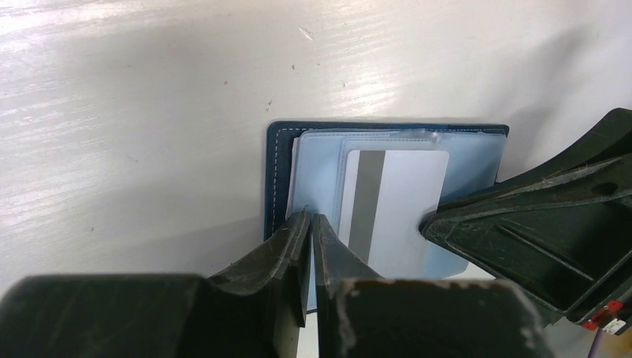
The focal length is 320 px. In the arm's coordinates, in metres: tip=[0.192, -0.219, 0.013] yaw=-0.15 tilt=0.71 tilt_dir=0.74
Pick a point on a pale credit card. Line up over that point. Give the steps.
Pale credit card: pixel (393, 178)
Going straight down, the gripper lands at: (310, 218)
Error right in the image ≈ 0.047 m
Error up in the image ≈ 0.012 m
Image right, in the arm's axes = (cos(yaw), sin(yaw)) = (cos(-0.15), sin(-0.15)) = (0.989, -0.149)
Image up, in the arm's axes = (-sin(yaw), cos(yaw)) = (0.149, 0.989)
Move = error right × image right + error up × image up = 0.047 × (0.989, -0.149) + 0.012 × (0.149, 0.989) = (0.048, 0.005) m
Goal = tip + move = (0.192, -0.219) + (0.048, 0.005) = (0.240, -0.214) m
Length of the move = √(0.048² + 0.005²) = 0.048 m
Lined up before the move (within 0.02 m)? 0.048 ≥ 0.02, so no
